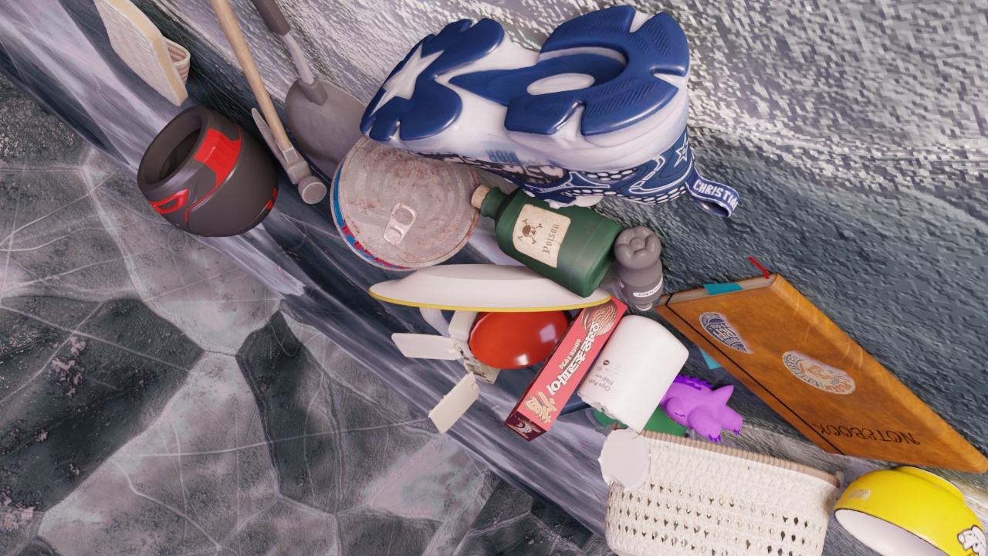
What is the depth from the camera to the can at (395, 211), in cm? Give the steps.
Edges: (331, 211), (478, 211)
True span across the line of sight ≈ 13.4 cm
Span in pixels = 478 - 331 = 147 px
Focal length ≈ 710 px
Distance = focal length * true span / span in pixels = 710 * 13.4 / 147 = 64.7 cm
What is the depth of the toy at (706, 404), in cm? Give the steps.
Edges: (670, 385), (742, 424)
True span across the line of sight ≈ 8.7 cm
Span in pixels = sqrt((742 - 670)^2 + (424 - 385)^2) = 82 px
Distance = focal length * true span / span in pixels = 710 * 8.7 / 82 = 75.3 cm
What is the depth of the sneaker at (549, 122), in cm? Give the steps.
Edges: (362, 117), (736, 203)
True span across the line of sight ≈ 25.5 cm
Span in pixels = sqrt((736 - 362)^2 + (203 - 117)^2) = 384 px
Distance = focal length * true span / span in pixels = 710 * 25.5 / 384 = 47.1 cm
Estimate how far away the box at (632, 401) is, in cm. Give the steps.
Edges: (657, 322), (604, 480)
True span across the line of sight ≈ 16.9 cm
Span in pixels = sqrt((657 - 604)^2 + (480 - 322)^2) = 167 px
Distance = focal length * true span / span in pixels = 710 * 16.9 / 167 = 71.9 cm
